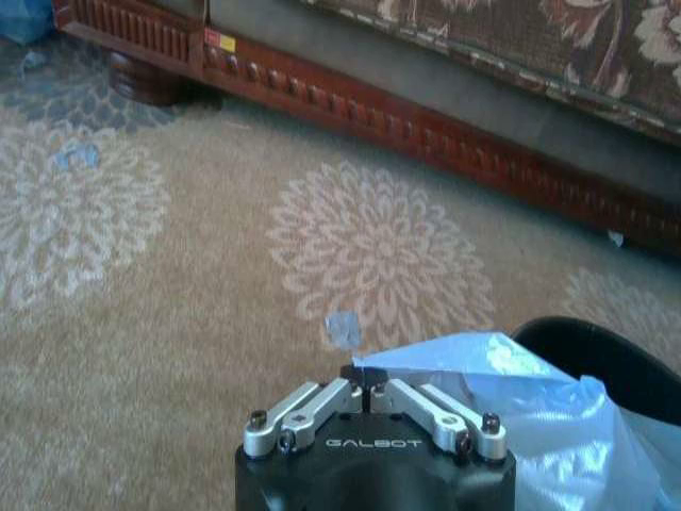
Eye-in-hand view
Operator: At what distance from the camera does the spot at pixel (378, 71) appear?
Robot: Close to 26.2 inches.
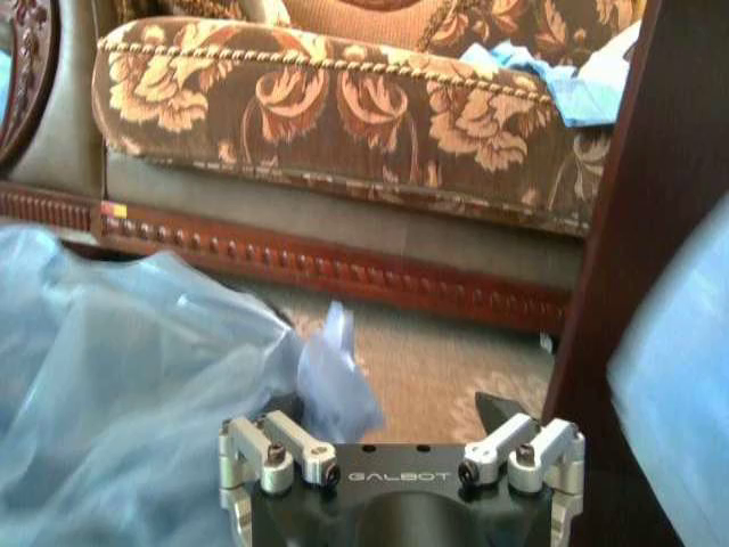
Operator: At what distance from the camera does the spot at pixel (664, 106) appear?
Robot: Close to 15.3 inches.
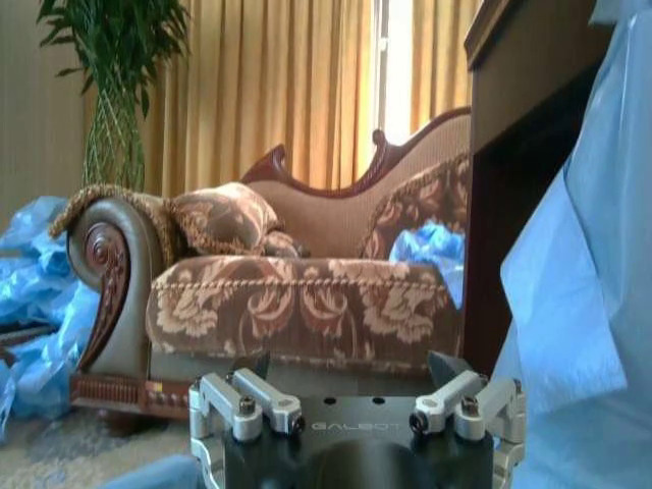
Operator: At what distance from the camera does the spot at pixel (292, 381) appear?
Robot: Close to 39.8 inches.
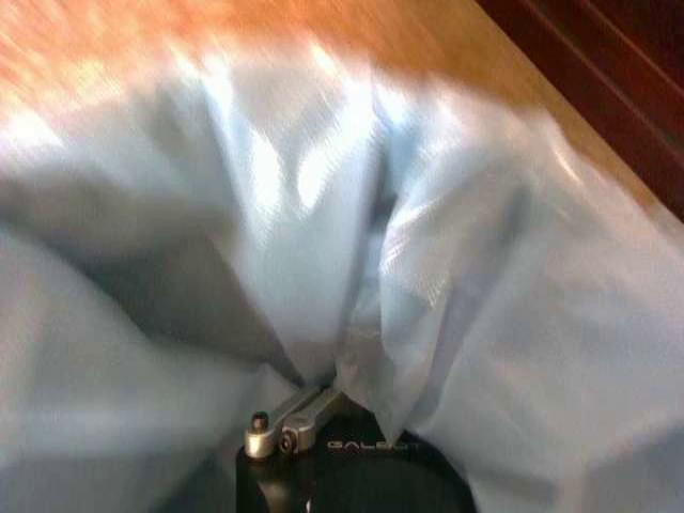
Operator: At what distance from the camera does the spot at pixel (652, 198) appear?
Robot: Close to 14.3 inches.
